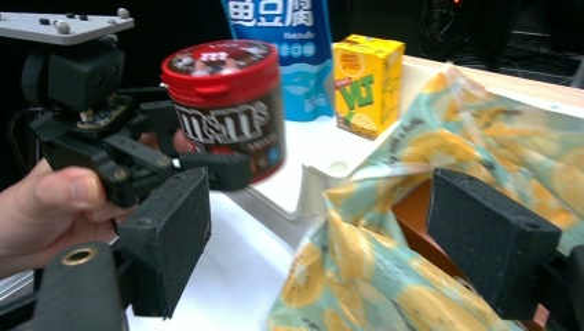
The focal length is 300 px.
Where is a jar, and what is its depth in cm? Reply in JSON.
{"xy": [225, 104], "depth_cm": 16.2}
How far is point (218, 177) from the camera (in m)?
0.174
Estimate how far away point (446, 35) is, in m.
1.803
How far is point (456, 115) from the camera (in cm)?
19.5
